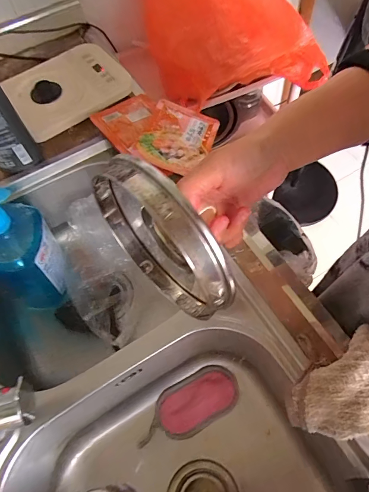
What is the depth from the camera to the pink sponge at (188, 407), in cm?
57.0
